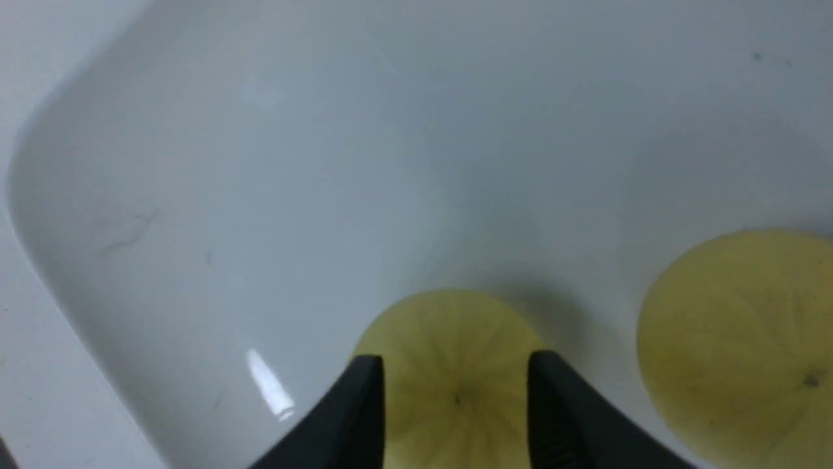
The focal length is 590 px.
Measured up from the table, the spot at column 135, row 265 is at 0in.
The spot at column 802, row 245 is 1in above the table.
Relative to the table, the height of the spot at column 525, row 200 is 0in.
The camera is 7in above the table.
